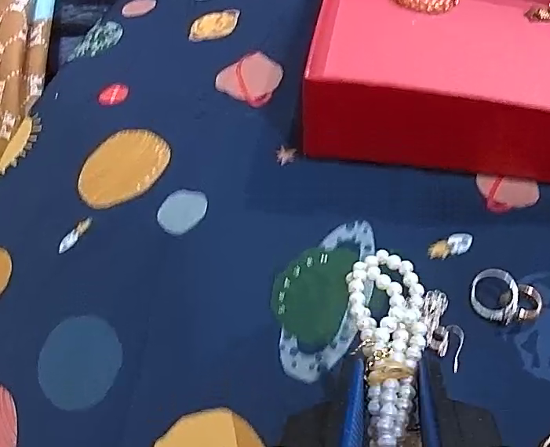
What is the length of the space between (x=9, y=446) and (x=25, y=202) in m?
0.127

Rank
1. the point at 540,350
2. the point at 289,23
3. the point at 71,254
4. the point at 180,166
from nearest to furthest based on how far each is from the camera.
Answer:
the point at 540,350 < the point at 71,254 < the point at 180,166 < the point at 289,23

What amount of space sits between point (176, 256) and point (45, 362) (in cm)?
7.6

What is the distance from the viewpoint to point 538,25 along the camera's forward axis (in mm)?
330

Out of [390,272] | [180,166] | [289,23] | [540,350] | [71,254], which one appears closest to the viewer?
[390,272]

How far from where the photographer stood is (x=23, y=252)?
21.9 centimetres

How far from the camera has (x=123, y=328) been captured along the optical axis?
192 millimetres

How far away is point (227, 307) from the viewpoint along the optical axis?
19.6 centimetres

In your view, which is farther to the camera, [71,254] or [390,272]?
[71,254]

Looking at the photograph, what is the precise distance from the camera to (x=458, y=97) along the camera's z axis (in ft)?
0.637

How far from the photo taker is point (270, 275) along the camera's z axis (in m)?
0.203

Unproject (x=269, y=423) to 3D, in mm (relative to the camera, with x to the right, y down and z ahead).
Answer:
(-4, 72, 166)

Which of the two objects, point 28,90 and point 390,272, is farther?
point 28,90

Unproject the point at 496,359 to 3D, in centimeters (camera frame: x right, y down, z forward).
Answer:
(8.7, 5.5, 17.3)

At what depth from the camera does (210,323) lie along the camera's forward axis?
0.192 meters

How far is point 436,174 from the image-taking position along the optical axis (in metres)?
0.232

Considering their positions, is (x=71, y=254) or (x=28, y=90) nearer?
(x=71, y=254)

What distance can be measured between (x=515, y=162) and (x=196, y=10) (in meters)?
0.265

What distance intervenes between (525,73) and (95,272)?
29.0 cm

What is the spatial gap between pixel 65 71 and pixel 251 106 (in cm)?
15.2

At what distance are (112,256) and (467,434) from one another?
177 millimetres

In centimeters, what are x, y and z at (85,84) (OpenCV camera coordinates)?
(-13.2, -9.2, 30.1)

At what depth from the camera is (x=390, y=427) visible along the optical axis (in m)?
0.102
